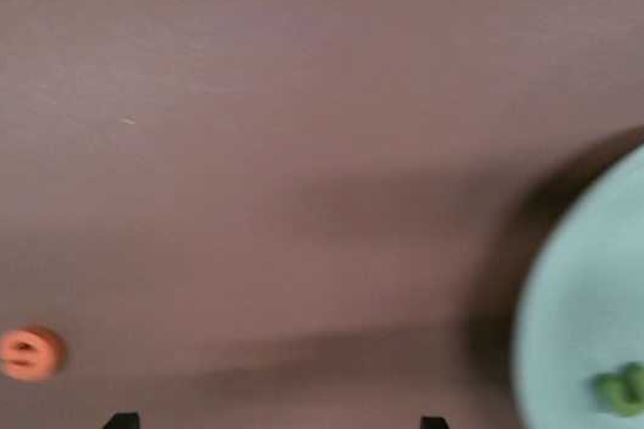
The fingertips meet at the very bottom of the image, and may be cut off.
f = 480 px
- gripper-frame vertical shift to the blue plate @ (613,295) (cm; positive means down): -3.4
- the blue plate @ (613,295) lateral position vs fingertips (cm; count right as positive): 15.0
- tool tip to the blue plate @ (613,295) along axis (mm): 58
